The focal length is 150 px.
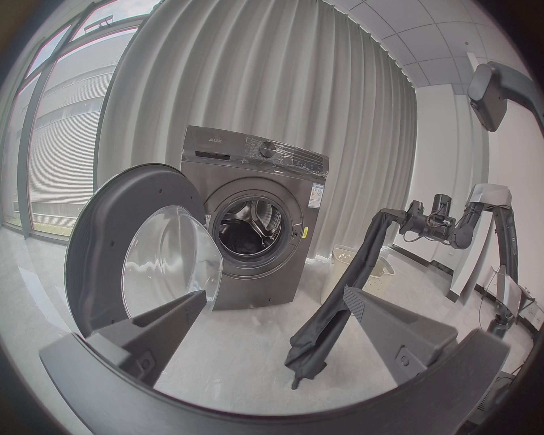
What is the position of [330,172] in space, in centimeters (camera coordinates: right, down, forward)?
(49.2, -37.4, 115.4)

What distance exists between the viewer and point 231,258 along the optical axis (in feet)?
1.996

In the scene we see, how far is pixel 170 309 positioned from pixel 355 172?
1.535m

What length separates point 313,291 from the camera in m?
0.946

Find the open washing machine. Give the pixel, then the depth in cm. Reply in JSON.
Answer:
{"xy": [266, 283], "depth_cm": 69.7}

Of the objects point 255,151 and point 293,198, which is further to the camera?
point 293,198

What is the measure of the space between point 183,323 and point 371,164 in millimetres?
1745

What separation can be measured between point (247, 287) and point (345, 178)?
46.47 inches

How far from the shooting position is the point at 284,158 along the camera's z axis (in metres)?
0.532

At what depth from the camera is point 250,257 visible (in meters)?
0.696

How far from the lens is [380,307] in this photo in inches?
2.39

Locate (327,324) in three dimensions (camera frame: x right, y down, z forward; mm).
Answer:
(174, 328, 374)

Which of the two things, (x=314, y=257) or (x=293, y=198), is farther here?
(x=314, y=257)

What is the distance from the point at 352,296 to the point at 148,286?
27.9 centimetres

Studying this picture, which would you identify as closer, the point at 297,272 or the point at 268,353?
the point at 268,353

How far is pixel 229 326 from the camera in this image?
23.51 inches

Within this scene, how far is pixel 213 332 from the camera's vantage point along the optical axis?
54.3 cm

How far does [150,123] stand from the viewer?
1.948ft
